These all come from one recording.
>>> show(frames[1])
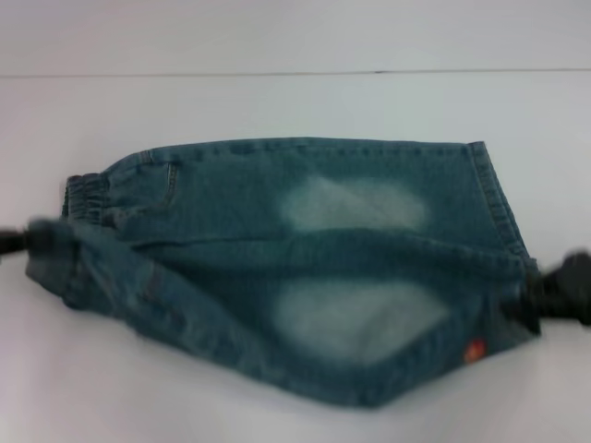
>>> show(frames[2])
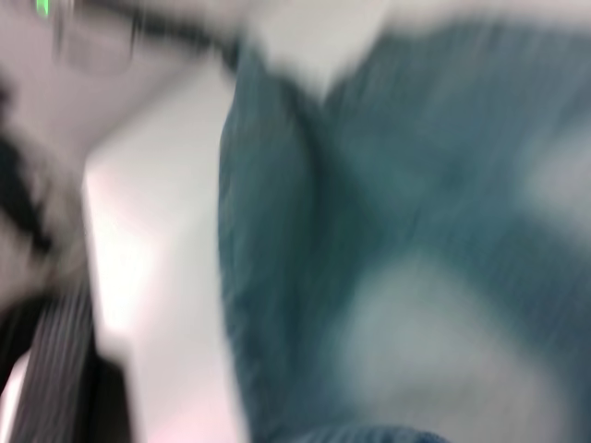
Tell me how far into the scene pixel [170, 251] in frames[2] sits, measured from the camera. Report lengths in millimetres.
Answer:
523 mm
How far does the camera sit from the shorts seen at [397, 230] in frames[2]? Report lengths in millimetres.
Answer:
376 mm
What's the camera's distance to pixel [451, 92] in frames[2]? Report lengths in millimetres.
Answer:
432 mm
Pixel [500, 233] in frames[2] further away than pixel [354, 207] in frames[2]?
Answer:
no
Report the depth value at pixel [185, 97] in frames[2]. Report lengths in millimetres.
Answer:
734 mm
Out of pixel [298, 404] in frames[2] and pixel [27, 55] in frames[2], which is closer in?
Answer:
pixel [298, 404] in frames[2]
